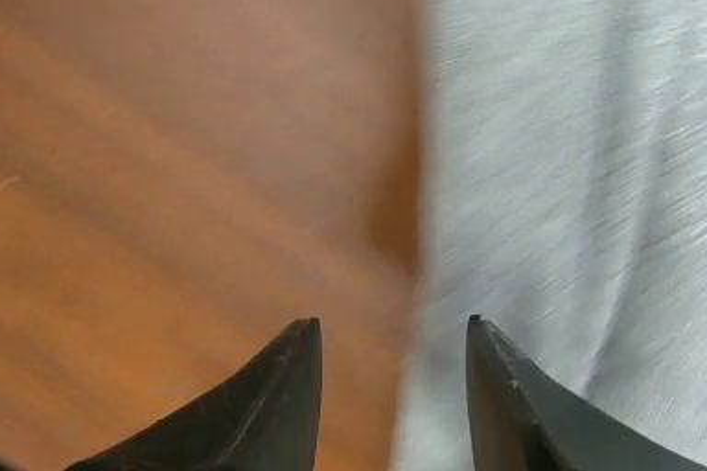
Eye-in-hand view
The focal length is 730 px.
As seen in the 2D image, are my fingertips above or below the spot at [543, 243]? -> below
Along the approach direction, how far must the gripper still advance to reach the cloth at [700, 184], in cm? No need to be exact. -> 3
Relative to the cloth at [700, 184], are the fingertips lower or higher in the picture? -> lower
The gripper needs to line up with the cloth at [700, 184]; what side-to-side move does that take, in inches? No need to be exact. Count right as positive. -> 3
